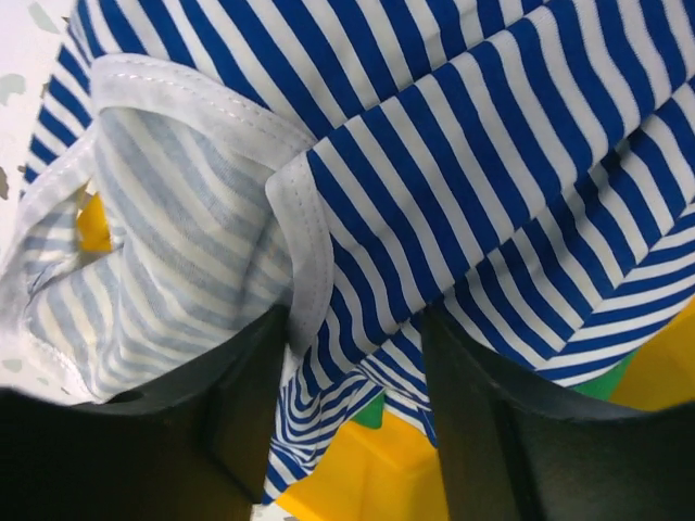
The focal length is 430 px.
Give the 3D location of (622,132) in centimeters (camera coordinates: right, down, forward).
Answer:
(7.2, -3.6, 11.3)

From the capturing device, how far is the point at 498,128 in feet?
0.37

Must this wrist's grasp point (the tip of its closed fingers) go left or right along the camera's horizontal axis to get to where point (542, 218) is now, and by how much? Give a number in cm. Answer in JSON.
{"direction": "right", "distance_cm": 6.0}

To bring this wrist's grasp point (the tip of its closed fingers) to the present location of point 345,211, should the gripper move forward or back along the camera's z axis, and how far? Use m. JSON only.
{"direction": "back", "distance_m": 0.031}

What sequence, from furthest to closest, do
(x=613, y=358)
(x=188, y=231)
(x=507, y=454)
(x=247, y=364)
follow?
1. (x=613, y=358)
2. (x=188, y=231)
3. (x=247, y=364)
4. (x=507, y=454)

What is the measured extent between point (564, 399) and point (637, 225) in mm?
87

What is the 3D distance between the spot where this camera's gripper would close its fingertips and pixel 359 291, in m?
0.02

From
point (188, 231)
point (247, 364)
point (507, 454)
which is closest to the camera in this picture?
point (507, 454)

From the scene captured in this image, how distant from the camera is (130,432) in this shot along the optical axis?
4.6 centimetres

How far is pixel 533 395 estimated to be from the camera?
7.4 centimetres

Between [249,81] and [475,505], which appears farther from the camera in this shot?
[249,81]

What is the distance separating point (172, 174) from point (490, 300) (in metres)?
0.11

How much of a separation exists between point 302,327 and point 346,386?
43 millimetres

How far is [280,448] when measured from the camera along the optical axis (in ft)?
0.58

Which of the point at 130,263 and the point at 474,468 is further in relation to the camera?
the point at 130,263

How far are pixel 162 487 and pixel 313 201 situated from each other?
7.6 centimetres

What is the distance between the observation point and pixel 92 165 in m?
0.13

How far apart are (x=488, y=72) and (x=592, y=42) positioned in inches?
1.09

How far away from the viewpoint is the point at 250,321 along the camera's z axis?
141mm

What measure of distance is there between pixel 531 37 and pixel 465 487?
0.342 ft

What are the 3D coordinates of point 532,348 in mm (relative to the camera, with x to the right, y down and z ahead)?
(63, 29, 152)

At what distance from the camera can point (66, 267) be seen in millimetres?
152

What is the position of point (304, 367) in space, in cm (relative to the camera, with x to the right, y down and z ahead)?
(-1.8, 3.4, 14.7)

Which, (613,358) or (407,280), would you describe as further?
(613,358)

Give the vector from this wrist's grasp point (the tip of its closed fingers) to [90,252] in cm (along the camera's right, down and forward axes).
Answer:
(-9.7, -2.3, 0.7)

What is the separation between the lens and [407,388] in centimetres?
16.6

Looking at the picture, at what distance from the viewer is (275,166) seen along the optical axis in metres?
0.11
